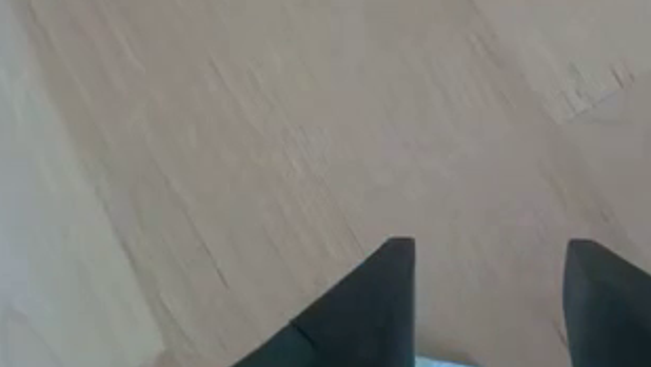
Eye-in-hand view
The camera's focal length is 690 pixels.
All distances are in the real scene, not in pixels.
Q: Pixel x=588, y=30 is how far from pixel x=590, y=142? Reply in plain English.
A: About 1 in.
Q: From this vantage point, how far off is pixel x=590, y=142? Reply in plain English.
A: Depth: 5 in.
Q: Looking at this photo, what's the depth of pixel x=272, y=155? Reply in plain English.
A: Pixel x=272, y=155 sits about 6 in away.
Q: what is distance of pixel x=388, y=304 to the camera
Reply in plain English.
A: Approximately 3 in.
